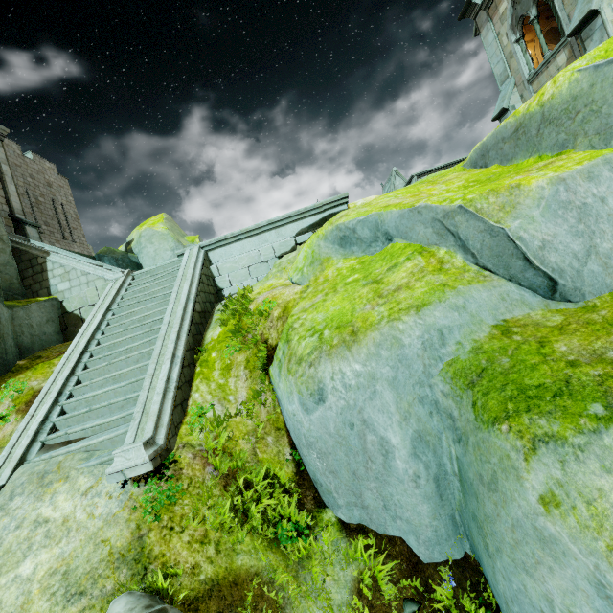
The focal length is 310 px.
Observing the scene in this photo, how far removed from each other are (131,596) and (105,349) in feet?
18.7

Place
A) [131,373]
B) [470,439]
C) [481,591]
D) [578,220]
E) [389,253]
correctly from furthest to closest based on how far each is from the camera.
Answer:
[131,373], [389,253], [578,220], [481,591], [470,439]

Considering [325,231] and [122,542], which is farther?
[325,231]

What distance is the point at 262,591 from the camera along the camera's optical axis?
3.75 metres

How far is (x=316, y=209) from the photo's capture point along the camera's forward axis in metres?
10.3

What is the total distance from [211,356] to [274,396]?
6.50 feet

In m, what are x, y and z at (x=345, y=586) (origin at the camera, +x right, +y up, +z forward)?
(0.48, -3.50, 3.83)

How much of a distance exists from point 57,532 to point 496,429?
5.62 metres

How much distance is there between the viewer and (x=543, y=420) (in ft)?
9.20

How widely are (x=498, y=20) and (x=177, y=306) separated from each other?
16769 mm

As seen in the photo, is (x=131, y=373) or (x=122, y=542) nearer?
(x=122, y=542)

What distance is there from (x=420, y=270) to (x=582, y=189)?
2.21 metres

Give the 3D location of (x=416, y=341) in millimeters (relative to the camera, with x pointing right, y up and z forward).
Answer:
(1429, -456, 3994)

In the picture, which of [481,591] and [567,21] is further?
[567,21]

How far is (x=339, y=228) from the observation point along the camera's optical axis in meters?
7.45

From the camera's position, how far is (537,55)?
13.8 metres

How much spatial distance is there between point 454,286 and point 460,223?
1.15m

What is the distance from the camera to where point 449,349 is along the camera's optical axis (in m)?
3.94

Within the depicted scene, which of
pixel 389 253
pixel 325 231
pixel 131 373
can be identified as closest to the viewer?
pixel 389 253

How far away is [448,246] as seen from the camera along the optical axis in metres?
5.13

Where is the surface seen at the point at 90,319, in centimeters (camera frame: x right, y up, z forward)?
(-594, -36, 843)

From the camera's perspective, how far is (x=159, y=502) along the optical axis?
14.1 feet

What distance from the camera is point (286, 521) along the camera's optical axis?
441 centimetres
